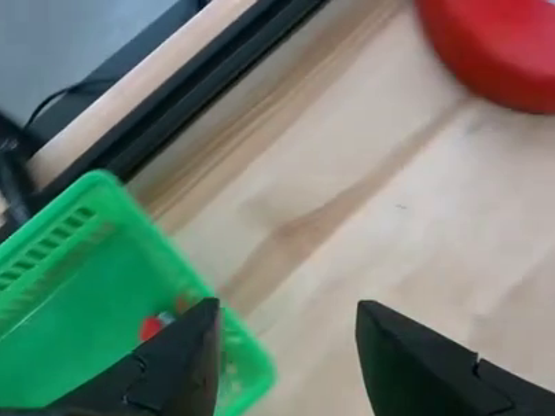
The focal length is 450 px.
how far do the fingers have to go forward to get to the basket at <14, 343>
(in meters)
0.099 m
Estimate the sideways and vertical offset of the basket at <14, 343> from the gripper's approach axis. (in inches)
left 5.2 in; down 2.6 in
